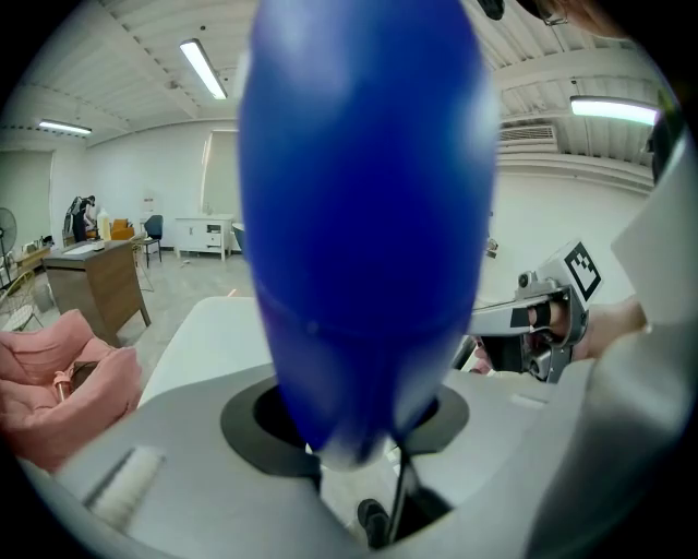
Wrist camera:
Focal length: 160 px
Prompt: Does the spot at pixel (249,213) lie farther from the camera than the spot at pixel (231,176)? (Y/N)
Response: N.

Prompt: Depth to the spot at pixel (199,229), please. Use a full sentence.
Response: From the look of it, the spot at pixel (199,229) is 229 centimeters from the camera.

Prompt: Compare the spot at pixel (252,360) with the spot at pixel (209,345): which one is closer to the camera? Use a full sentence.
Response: In this photo, of the spot at pixel (252,360) and the spot at pixel (209,345), the one closer to the camera is the spot at pixel (209,345).

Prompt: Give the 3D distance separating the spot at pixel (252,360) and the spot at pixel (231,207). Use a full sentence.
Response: The estimated distance from the spot at pixel (231,207) to the spot at pixel (252,360) is 335 centimeters.

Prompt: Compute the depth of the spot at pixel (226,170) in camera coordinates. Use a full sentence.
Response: The z-distance from the camera to the spot at pixel (226,170) is 252 centimeters.

